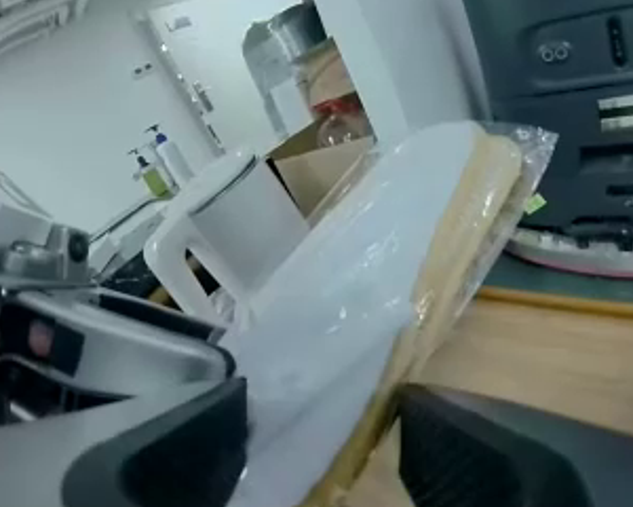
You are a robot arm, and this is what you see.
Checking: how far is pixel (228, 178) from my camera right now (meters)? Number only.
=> 0.313
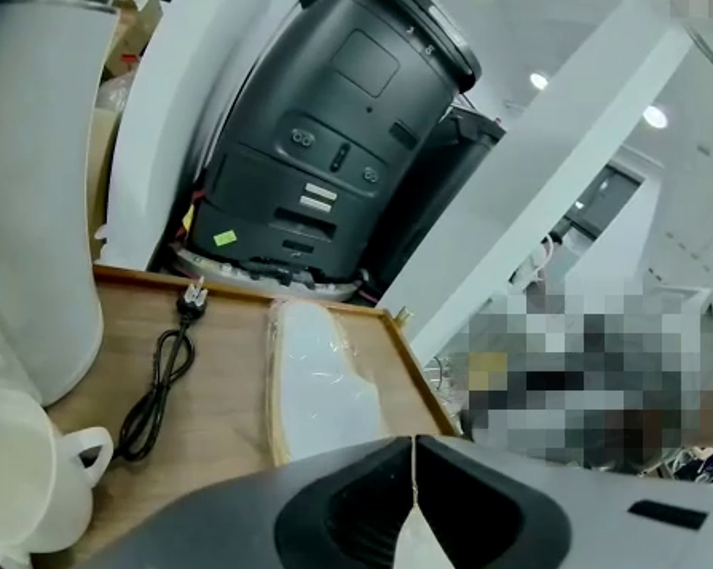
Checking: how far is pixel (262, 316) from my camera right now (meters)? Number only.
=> 0.302
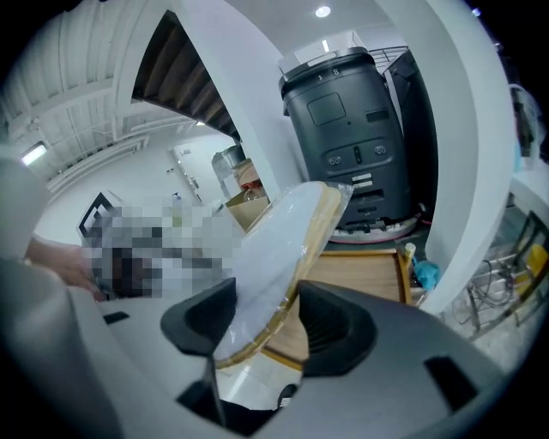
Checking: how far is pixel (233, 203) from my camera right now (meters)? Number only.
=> 1.172
